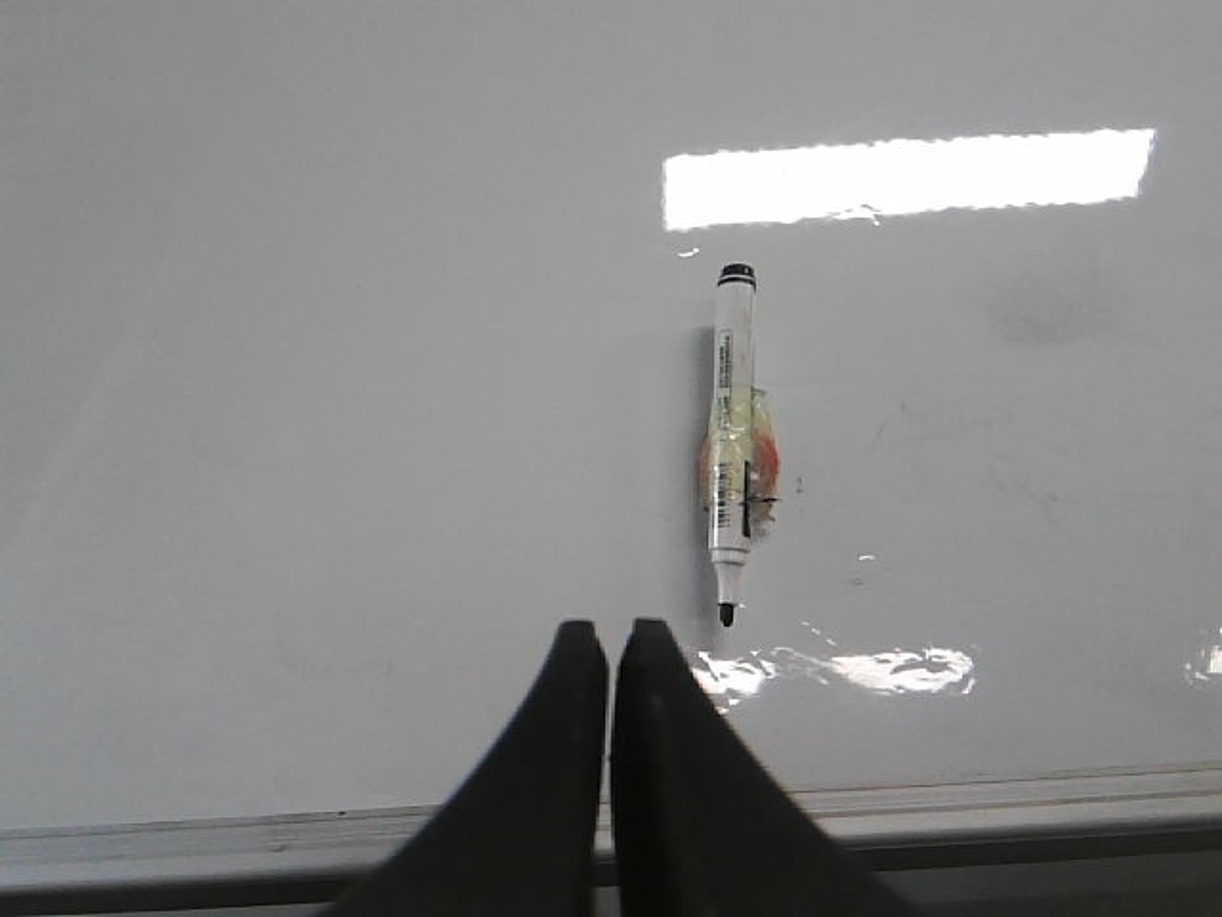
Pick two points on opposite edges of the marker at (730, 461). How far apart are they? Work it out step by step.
Physical span ~ 13.4 cm
Opposite edges: (725, 623), (737, 264)
Span in the image = sqrt((737 - 725)**2 + (623 - 264)**2) = 359 px
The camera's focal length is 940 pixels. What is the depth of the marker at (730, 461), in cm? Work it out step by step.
Depth = focal length * physical span / span in the image = 940 * 13.4 / 359 = 35.1 cm
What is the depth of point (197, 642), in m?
0.334
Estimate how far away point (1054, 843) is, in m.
0.320
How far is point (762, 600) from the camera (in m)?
0.345
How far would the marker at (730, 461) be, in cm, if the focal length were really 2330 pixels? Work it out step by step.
Depth = focal length * physical span / span in the image = 2330 * 13.4 / 359 = 87.0 cm
